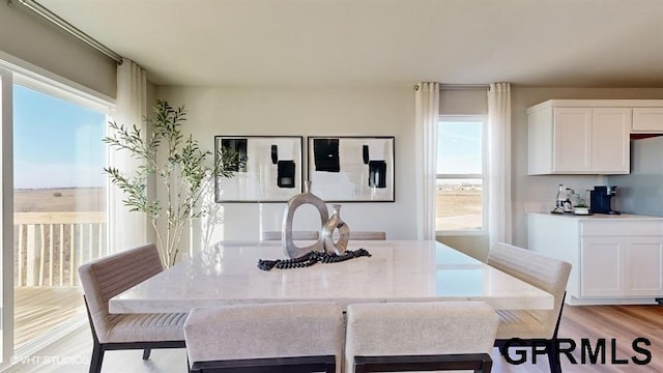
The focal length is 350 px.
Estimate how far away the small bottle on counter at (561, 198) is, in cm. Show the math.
Edges: (563, 184), (557, 213)
Physical size ≈ 33.2 cm
Size in the image = √((563 - 557)² + (213 - 184)²) = 30 px
Depth = focal length · physical size / size in the image = 350 · 33.2 / 30 = 387.3 cm
